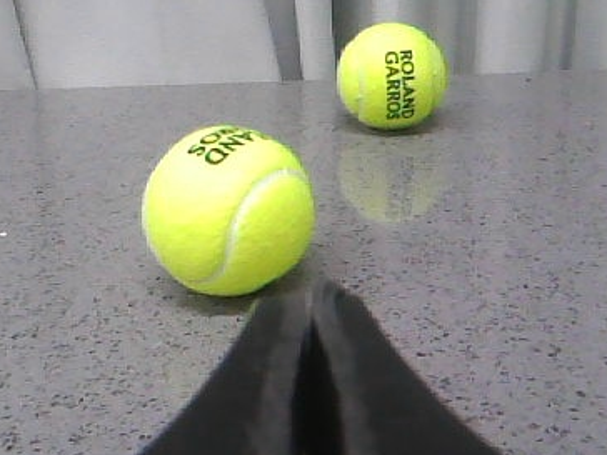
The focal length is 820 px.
Tell me the distance from the viewpoint to the point at (69, 310). (Unit: inches) Answer in JSON. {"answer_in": 13.3}
depth check: the point at (596, 437) vs the point at (24, 309), which is farther
Answer in JSON. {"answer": "point at (24, 309)"}
Camera-to-point at (512, 360) range (inches)? Answer in JSON. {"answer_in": 11.4}
